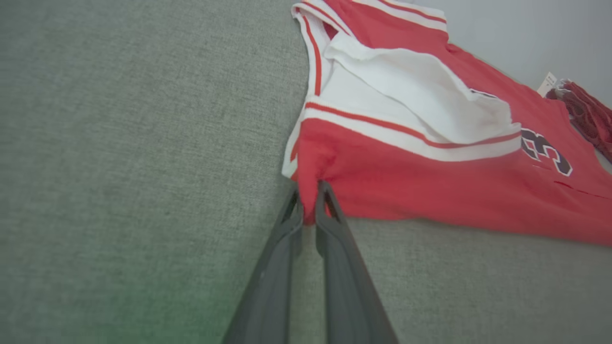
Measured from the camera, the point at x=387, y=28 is eight inches away.
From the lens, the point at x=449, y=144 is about six inches away.
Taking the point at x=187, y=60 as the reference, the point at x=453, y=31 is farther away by sixteen inches.
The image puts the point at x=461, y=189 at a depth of six inches.
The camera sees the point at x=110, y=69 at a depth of four inches.
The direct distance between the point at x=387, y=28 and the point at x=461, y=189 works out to six inches.
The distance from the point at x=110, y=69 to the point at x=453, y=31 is twenty-seven inches.
